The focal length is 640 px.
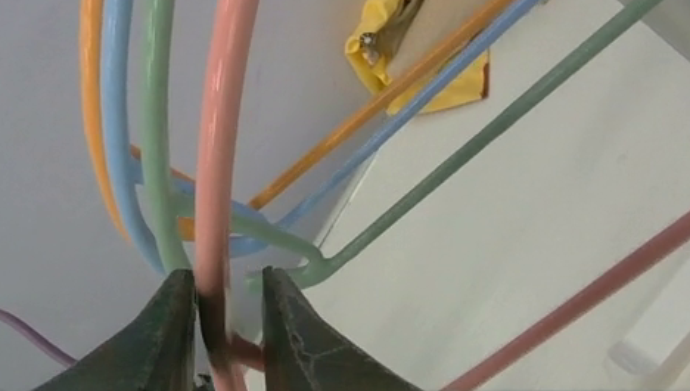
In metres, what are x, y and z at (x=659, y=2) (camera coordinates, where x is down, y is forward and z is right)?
(-0.083, 0.302, 0.133)

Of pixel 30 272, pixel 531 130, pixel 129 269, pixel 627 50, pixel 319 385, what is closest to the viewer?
pixel 319 385

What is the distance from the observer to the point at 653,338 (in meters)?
0.457

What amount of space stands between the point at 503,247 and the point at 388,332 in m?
0.144

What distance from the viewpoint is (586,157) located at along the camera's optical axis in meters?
0.556

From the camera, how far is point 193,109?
2.254 ft

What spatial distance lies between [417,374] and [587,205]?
0.208 meters

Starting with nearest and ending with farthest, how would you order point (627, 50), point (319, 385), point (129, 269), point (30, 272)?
point (319, 385) < point (627, 50) < point (30, 272) < point (129, 269)

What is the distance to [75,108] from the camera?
61.9 centimetres

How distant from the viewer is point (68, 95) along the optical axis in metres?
0.609

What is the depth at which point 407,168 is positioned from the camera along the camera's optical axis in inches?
27.57

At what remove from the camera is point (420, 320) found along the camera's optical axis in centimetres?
62.1

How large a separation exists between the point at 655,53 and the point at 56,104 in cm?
53.1

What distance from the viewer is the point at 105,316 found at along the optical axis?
745 mm

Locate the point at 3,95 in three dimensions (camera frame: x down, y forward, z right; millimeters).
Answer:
(-99, 577, -332)

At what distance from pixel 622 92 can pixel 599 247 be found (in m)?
0.127

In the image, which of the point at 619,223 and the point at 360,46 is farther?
the point at 360,46

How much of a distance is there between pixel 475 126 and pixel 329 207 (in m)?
0.208

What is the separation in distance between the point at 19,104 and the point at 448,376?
48.0cm

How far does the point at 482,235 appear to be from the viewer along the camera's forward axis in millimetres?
602

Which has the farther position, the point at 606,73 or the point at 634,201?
the point at 606,73

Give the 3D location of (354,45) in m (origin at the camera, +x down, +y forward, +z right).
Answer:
(-0.165, 0.714, 0.007)

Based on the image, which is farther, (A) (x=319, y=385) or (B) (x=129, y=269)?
(B) (x=129, y=269)
